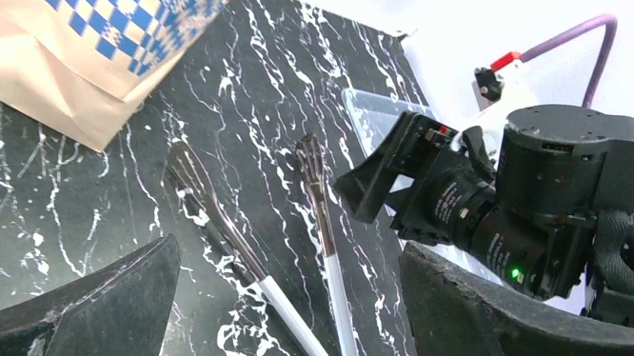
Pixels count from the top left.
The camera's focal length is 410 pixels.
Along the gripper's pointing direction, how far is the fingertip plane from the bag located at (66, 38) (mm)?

The approach depth from the fingertips to the bag located at (66, 38) is about 180 mm.

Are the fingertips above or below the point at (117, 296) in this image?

The fingertips appear above the point at (117, 296) in the image.

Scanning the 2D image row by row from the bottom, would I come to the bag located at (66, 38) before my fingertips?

No.

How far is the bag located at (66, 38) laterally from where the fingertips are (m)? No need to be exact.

The TCP must translate sideways to align with the bag located at (66, 38), by 0.15 m to the left.

